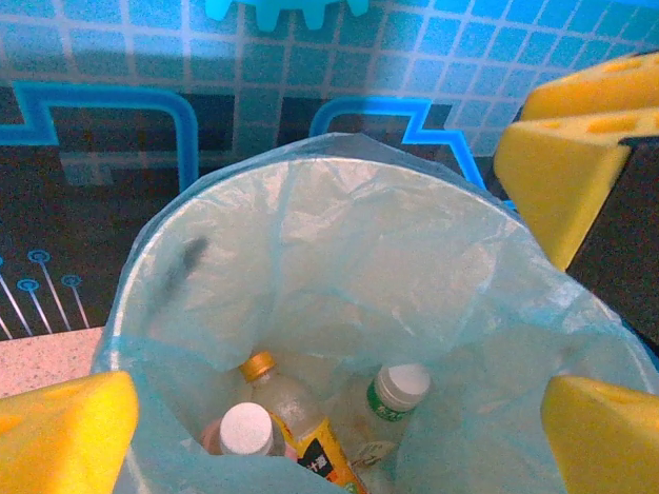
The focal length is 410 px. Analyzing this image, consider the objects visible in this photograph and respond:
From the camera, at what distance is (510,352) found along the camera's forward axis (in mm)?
271

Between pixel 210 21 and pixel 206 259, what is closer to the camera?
pixel 206 259

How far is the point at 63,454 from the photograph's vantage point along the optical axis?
7.2 cm

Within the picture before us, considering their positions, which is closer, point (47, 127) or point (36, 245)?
point (47, 127)

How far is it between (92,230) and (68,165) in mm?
72

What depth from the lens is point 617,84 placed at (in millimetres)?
125

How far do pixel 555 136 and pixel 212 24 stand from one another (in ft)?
0.87

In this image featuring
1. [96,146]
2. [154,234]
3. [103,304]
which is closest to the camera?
[154,234]

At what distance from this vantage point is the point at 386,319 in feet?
1.11

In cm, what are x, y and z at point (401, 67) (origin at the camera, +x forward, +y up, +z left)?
(35.8, 15.7, -6.3)

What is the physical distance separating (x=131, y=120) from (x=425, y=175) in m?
0.23

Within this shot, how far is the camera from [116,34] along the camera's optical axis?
10.68 inches

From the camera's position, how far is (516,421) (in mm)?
251

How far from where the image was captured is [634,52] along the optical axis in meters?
0.43

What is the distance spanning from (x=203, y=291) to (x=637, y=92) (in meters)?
0.23

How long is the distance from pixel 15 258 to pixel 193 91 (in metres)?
0.23

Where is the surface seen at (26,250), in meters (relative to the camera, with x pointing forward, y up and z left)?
(0.371, -0.003, 0.276)

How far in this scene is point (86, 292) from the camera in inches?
17.00

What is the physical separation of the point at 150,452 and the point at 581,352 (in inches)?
8.94

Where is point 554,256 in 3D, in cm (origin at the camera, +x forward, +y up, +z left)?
(10.4, -0.2, -5.8)

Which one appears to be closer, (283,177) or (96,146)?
(283,177)

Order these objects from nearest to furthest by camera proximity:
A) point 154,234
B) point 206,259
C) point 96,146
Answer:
point 154,234
point 206,259
point 96,146

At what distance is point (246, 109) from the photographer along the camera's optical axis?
1.118ft
